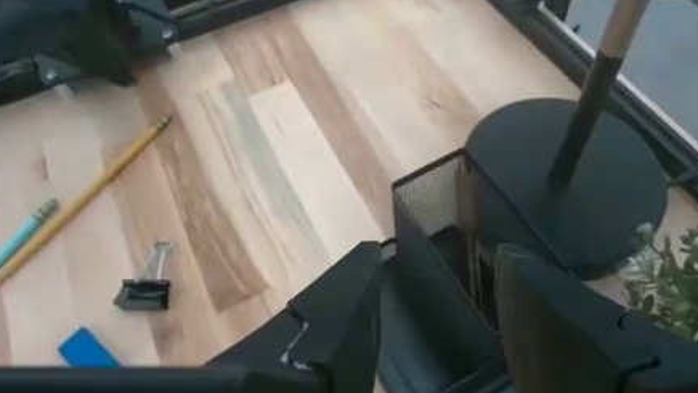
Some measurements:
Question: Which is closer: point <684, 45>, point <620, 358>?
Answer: Point <620, 358>.

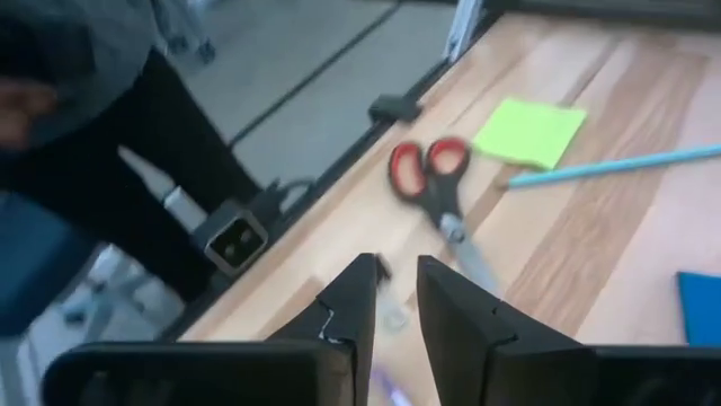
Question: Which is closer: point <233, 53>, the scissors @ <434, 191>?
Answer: The scissors @ <434, 191>.

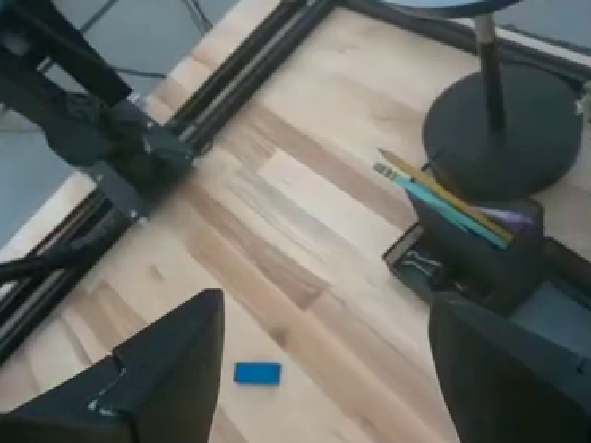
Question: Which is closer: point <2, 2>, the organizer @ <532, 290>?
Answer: The organizer @ <532, 290>.

